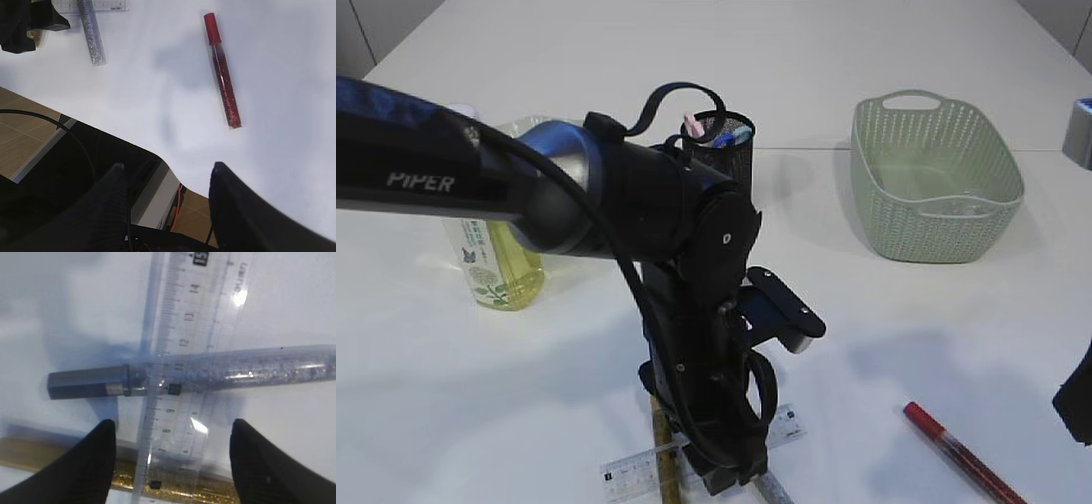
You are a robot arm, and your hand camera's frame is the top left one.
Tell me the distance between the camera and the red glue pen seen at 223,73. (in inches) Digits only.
11.3
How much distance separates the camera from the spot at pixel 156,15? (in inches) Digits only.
11.7
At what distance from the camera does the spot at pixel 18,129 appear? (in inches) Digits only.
52.2
